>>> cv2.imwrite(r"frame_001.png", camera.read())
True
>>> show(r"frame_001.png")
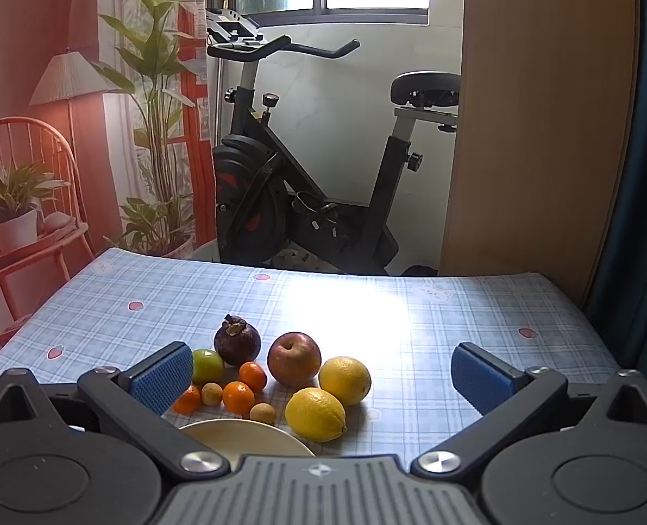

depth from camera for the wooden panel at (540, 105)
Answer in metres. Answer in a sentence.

It's 0.599 meters away.

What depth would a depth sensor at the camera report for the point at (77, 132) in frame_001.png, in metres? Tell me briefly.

Maybe 0.915 meters.

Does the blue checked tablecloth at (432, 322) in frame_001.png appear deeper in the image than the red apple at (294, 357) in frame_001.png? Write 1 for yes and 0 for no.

1

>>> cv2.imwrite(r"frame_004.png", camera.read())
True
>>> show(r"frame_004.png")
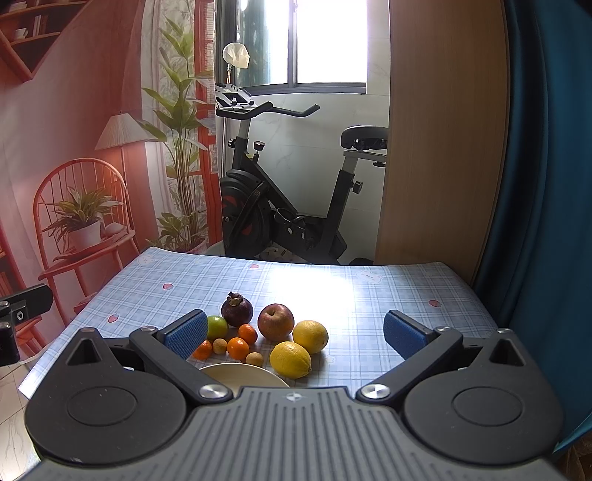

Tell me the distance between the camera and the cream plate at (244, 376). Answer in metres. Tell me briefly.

0.390 meters or so.

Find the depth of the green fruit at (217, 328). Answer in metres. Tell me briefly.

Looks like 0.461 meters.

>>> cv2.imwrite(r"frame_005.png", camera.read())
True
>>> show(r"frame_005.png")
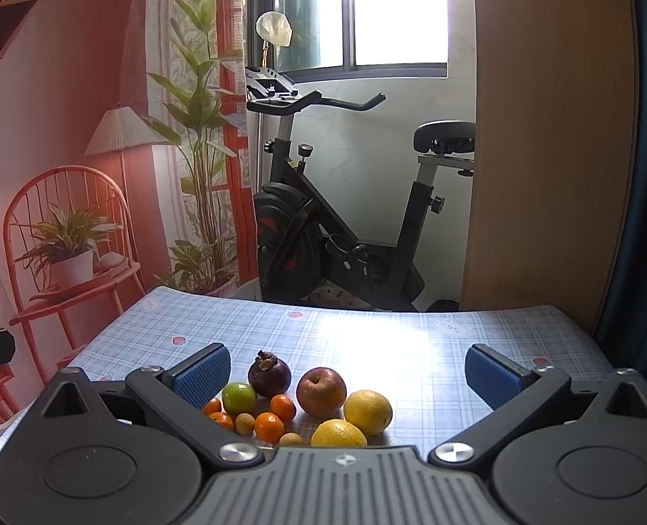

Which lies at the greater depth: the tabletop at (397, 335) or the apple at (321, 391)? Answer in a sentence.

The more distant is the tabletop.

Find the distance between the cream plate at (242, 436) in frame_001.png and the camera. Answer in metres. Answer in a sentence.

It's roughly 0.397 meters from the lens.

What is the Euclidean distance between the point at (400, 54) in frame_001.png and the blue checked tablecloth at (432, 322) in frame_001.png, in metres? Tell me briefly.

Best guess: 1.055 meters.

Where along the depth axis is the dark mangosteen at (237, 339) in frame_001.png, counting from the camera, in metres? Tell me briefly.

Looks like 0.496 meters.

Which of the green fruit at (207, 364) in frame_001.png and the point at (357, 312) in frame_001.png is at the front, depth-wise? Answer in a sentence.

The green fruit at (207, 364) in frame_001.png is in front.

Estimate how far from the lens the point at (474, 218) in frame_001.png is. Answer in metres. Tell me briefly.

Around 0.751 meters.

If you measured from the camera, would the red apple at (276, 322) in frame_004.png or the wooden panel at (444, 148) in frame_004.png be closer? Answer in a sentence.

Pretty sure it's the red apple.

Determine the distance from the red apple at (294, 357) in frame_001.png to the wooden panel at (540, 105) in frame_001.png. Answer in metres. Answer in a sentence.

The distance is about 0.580 meters.

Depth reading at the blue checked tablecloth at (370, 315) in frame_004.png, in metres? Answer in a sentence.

The depth is 0.540 meters.

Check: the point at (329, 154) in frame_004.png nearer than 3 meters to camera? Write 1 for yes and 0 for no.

1

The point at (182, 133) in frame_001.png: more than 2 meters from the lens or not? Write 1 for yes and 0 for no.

0

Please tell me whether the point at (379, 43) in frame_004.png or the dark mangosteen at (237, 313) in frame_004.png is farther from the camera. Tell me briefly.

Looks like the point at (379, 43) in frame_004.png.

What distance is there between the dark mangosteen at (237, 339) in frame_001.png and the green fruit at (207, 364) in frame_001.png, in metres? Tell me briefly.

~0.050 meters

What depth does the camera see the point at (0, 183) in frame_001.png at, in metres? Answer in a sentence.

The camera is 0.759 meters from the point at (0, 183) in frame_001.png.

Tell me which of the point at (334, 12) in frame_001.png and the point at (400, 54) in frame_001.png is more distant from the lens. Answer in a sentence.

The point at (334, 12) in frame_001.png sits farther back.

